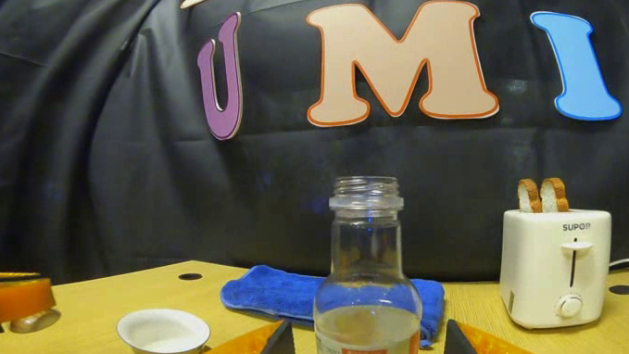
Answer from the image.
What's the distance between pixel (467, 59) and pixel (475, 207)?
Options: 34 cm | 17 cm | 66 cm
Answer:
34 cm
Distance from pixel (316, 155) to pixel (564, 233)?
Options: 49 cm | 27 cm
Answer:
49 cm
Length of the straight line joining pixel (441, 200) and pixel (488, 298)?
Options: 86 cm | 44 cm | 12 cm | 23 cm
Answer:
23 cm
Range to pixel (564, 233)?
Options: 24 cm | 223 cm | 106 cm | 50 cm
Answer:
24 cm
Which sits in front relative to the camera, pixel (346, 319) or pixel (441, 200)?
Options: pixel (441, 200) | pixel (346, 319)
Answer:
pixel (346, 319)
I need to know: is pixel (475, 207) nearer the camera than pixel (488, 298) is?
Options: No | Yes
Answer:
No
